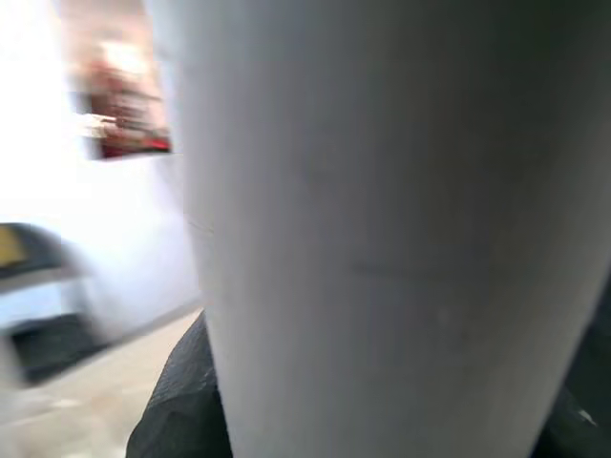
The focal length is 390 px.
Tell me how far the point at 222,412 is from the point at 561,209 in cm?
5.7

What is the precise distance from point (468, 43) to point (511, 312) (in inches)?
1.30

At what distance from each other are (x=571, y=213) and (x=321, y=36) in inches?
1.37

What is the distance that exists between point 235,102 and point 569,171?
38 mm

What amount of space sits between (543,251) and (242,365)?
0.04 meters

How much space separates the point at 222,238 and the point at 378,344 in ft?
0.08

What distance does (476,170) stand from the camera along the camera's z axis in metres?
0.04

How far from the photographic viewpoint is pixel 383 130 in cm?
4.0

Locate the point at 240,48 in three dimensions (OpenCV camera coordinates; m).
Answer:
(-0.007, -0.019, 0.041)

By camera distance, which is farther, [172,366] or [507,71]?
[172,366]

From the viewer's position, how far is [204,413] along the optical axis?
0.06 metres

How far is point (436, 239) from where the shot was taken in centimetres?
4.4

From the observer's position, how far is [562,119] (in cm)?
4.0

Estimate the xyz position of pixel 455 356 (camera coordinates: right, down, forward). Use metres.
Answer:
(0.020, 0.018, 0.051)

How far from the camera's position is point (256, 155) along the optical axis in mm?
45

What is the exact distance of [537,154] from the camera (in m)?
0.04

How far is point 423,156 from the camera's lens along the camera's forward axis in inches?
1.60

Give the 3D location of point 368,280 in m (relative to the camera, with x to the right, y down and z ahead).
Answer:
(0.008, 0.007, 0.046)

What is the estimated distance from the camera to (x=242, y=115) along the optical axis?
0.143 feet

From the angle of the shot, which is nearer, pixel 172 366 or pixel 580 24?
pixel 580 24
